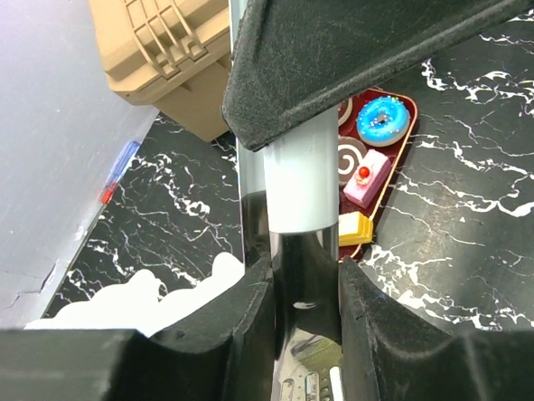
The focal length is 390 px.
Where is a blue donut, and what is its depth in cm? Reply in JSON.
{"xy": [384, 114], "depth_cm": 50.6}
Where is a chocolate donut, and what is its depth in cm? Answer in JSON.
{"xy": [351, 149], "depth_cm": 49.5}
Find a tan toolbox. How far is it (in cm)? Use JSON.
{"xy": [160, 28], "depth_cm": 42.4}
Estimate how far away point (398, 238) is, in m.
0.48
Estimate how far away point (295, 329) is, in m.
0.13
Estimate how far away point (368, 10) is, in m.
0.08
